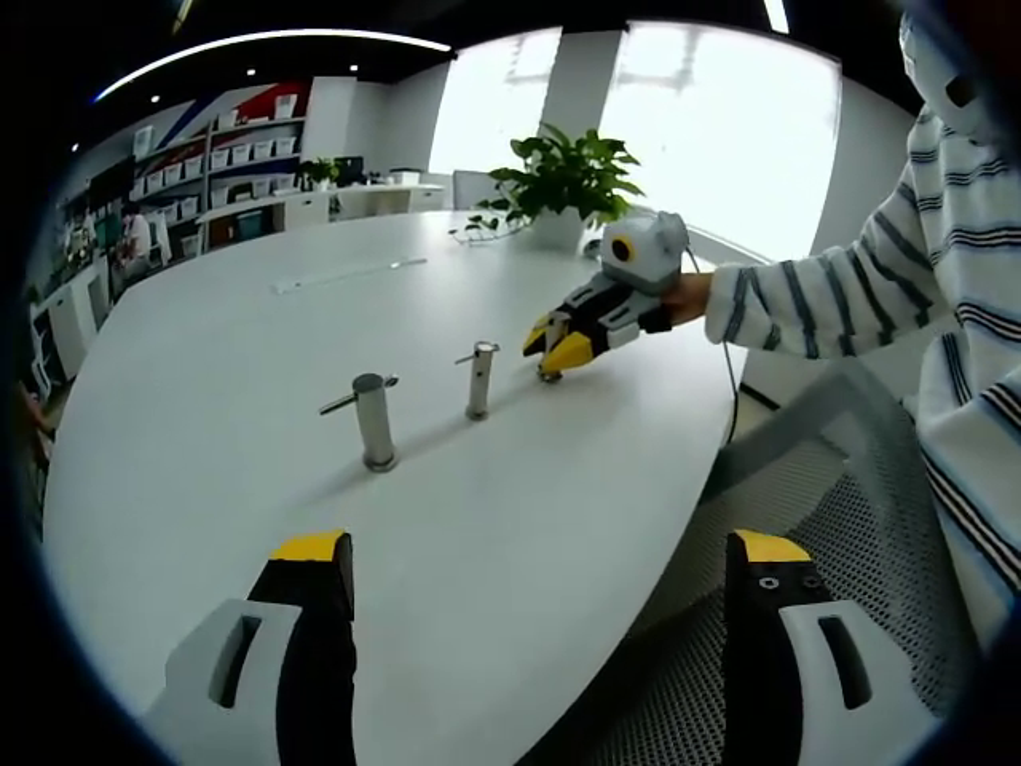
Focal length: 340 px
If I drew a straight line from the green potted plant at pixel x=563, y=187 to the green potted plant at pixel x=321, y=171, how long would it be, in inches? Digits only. 113.0
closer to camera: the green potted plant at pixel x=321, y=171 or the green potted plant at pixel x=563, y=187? green potted plant at pixel x=563, y=187
